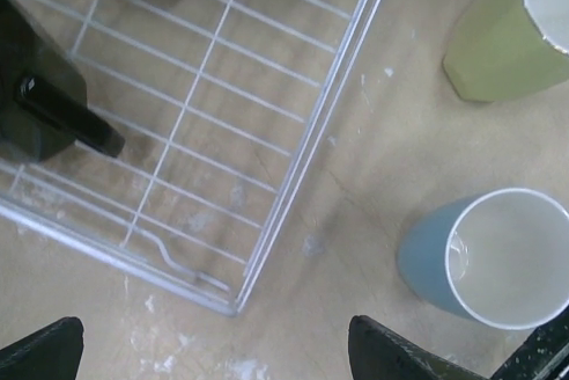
Seen from the wrist camera, should the robot steer its gripper left or right to approach the light blue cup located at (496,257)?
Right.
Which vertical edge of the frame is the closest one to the light blue cup, right or left?
Right.
